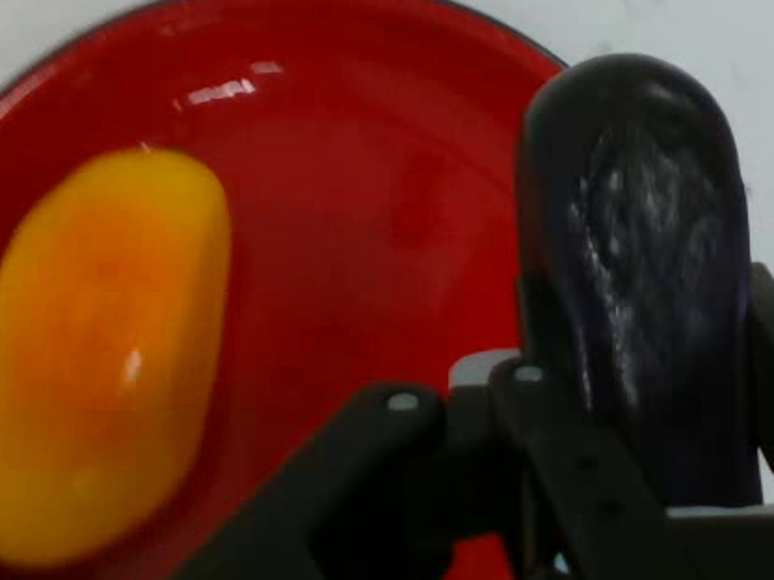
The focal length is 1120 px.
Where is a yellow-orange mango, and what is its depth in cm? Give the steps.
Location: (105, 309)
Opposite edges: (74, 558), (126, 151)
Size in the image = sqrt((126 - 74)^2 + (558 - 151)^2) = 410 px
Physical size ≈ 11.5 cm
Depth = focal length * physical size / size in the image = 1120 * 11.5 / 410 = 31.4 cm
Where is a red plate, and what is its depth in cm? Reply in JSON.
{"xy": [354, 108], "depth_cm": 38.3}
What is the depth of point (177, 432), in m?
0.313
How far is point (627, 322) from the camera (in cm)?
17.2
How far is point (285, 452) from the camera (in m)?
0.353
